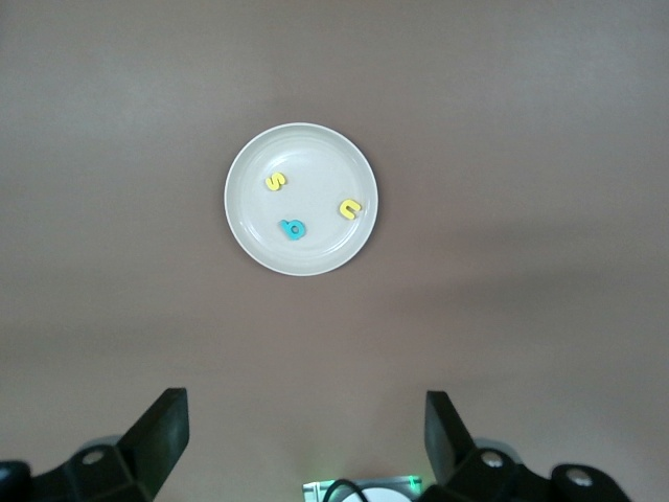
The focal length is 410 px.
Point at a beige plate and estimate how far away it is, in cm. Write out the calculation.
Position in the image: (314, 251)
Endpoints: (232, 165), (370, 234)
Size in the image = √((370 − 232)² + (234 − 165)²) = 154 px
True size ≈ 19.9 cm
Distance from the camera = focal length × true size ÷ size in the image = 410 × 19.9 ÷ 154 = 53.0 cm
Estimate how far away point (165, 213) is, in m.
0.55
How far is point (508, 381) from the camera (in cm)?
61.3
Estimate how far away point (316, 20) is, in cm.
49.4
